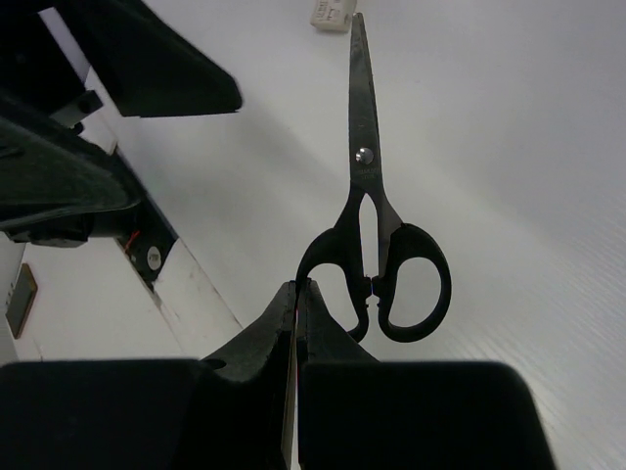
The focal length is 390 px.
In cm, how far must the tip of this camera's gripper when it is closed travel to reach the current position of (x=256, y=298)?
24.4

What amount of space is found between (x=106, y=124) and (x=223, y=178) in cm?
29.1

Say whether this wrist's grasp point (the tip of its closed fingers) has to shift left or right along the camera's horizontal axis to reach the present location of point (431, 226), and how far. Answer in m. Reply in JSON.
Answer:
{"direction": "right", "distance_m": 0.087}

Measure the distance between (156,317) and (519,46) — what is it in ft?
1.57

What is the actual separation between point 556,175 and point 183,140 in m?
0.38

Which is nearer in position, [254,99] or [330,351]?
[330,351]

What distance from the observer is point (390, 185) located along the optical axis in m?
0.29

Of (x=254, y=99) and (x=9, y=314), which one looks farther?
(x=9, y=314)

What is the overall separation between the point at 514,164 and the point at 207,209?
1.014 ft

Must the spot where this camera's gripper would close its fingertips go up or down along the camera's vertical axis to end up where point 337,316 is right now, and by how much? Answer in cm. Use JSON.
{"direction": "down", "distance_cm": 4.7}

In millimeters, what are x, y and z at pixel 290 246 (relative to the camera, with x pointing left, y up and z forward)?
(23, -8, 354)

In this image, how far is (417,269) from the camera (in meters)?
0.28

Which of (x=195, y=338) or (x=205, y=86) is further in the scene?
(x=195, y=338)

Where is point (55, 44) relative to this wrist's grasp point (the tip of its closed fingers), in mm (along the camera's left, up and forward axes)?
(109, 104, 20)

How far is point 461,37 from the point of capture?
0.839ft

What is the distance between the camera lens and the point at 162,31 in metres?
0.15

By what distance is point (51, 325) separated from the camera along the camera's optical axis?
0.73 m

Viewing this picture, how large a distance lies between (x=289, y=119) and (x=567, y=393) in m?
0.29

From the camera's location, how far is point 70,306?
678 mm

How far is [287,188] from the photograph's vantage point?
1.165 ft

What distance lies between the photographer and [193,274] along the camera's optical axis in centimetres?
44.6

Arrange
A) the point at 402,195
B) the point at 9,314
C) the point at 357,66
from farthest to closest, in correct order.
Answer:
the point at 9,314, the point at 402,195, the point at 357,66

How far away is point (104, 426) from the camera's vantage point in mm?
30

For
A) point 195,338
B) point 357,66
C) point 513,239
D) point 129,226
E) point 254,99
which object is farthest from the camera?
point 129,226

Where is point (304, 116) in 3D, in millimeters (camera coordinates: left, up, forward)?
(9, 107, 340)

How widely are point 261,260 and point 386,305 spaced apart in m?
0.24

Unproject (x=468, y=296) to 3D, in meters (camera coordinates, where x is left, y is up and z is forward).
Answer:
(-0.102, -0.039, 0.257)
